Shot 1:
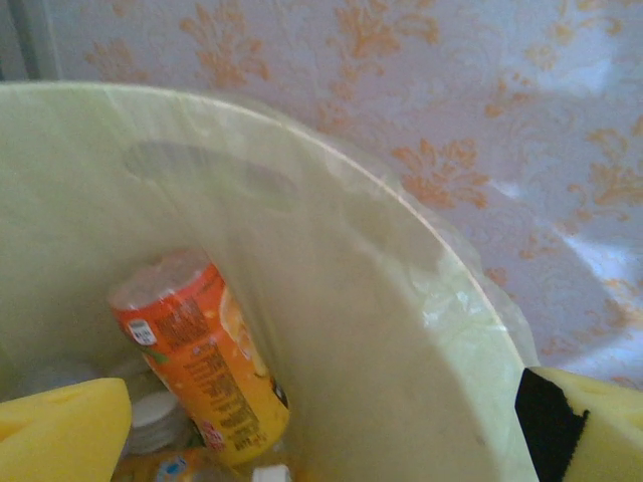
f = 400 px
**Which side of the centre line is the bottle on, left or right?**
left

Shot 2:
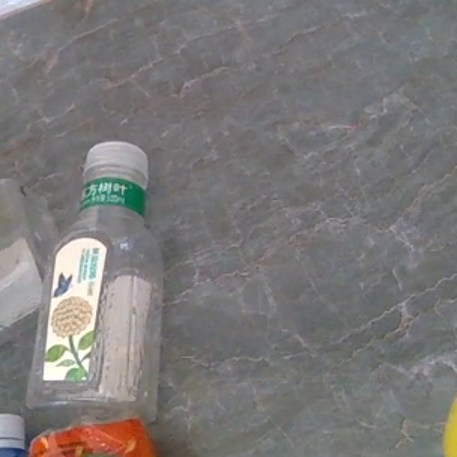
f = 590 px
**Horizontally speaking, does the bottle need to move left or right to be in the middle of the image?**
right

